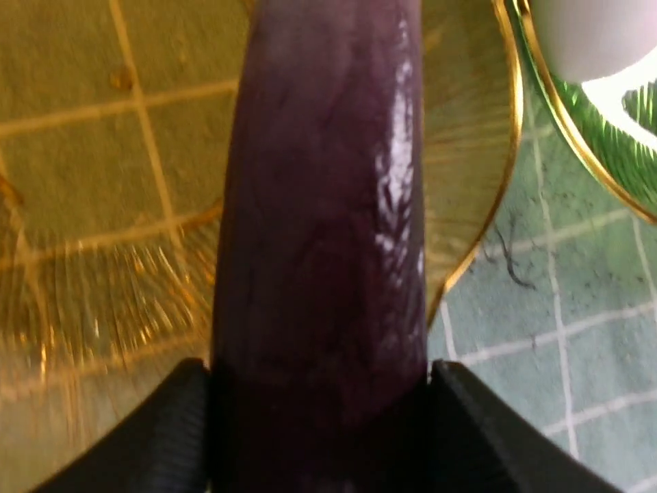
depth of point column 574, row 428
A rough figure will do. 27 centimetres
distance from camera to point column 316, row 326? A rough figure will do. 10 centimetres
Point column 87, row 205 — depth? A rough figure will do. 20 centimetres
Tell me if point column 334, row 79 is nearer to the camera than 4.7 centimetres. No
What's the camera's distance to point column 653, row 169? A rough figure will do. 26 centimetres
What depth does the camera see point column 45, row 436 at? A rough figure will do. 21 centimetres
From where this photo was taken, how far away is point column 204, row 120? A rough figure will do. 21 centimetres
